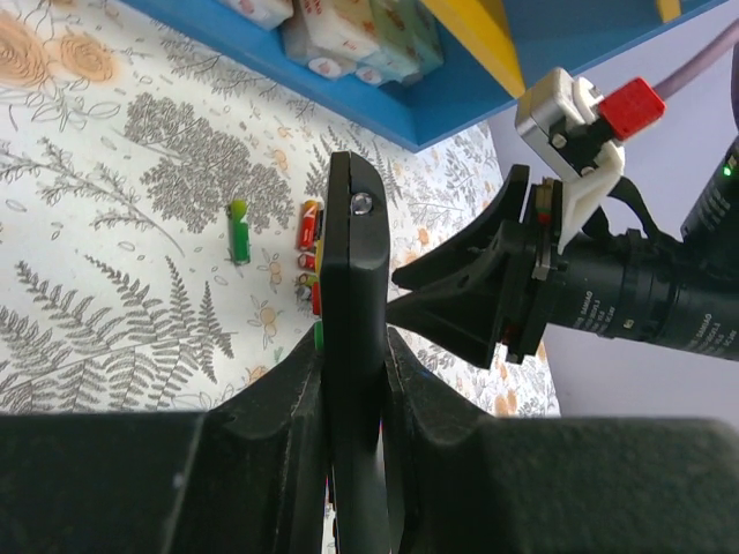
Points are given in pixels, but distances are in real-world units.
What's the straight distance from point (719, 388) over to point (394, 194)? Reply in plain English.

Point (719, 388) and point (394, 194) are 57.7 centimeters apart.

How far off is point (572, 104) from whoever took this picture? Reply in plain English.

The scene depth at point (572, 104) is 19.5 centimeters.

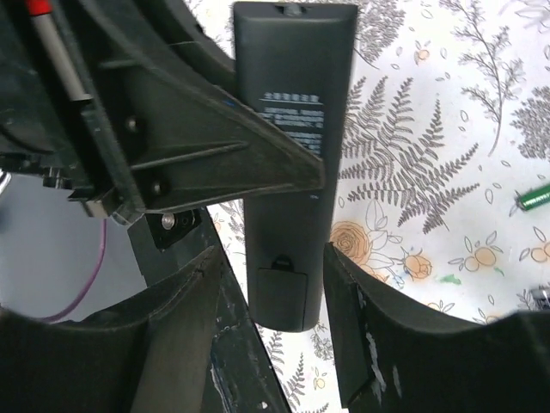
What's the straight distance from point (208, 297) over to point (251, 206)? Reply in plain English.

Point (208, 297) and point (251, 206) are 6.2 centimeters apart.

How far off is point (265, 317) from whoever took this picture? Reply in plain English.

The scene depth at point (265, 317) is 20.5 centimeters.

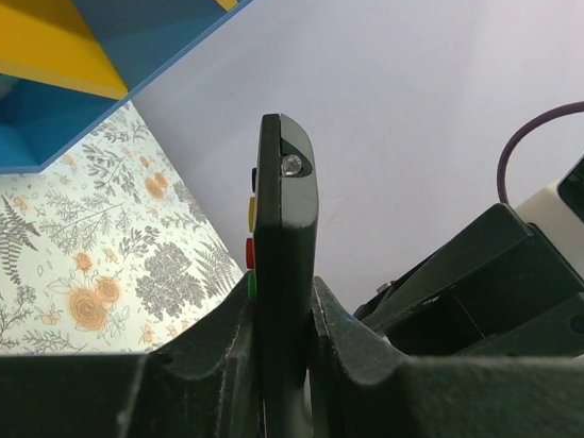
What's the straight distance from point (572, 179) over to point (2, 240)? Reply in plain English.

Point (572, 179) and point (2, 240) are 42.0 centimeters apart.

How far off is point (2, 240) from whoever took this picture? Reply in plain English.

The scene depth at point (2, 240) is 36.0 centimeters.

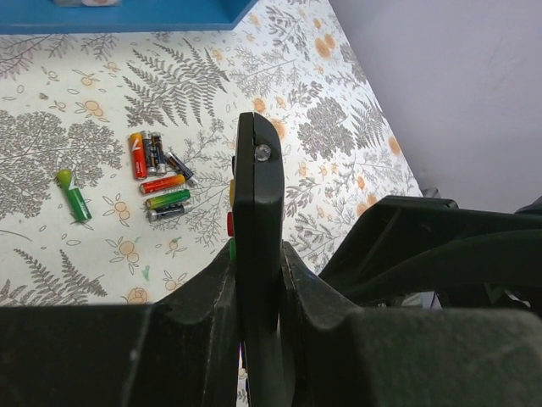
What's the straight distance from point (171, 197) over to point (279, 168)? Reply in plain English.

Point (171, 197) and point (279, 168) are 23.9 centimeters apart.

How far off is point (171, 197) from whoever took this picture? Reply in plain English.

The scene depth at point (171, 197) is 31.2 centimeters.

